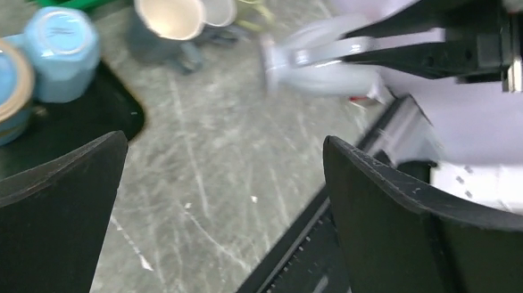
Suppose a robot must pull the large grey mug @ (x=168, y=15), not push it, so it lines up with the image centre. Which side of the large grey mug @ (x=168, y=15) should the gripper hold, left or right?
Right
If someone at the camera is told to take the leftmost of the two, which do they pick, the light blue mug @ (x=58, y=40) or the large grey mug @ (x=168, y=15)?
The light blue mug
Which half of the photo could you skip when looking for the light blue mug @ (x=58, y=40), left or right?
Right
